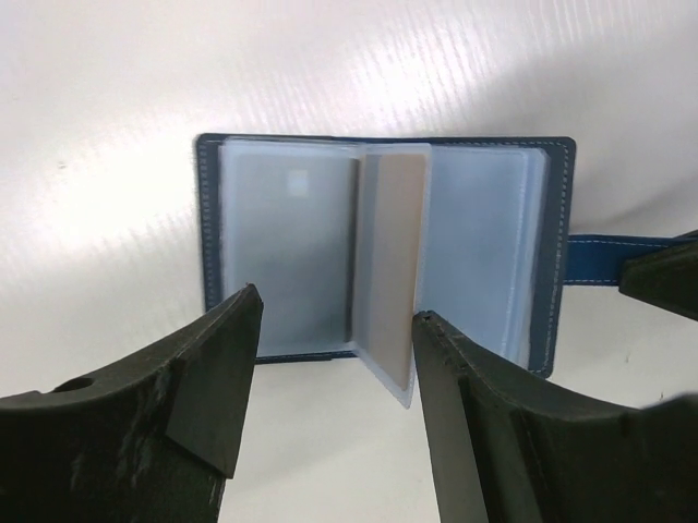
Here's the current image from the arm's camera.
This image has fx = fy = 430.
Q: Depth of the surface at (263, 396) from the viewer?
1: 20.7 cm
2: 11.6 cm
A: 1: 20.7 cm
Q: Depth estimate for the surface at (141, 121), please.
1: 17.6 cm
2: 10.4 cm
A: 1: 17.6 cm
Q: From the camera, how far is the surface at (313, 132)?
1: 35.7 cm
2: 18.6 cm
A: 2: 18.6 cm
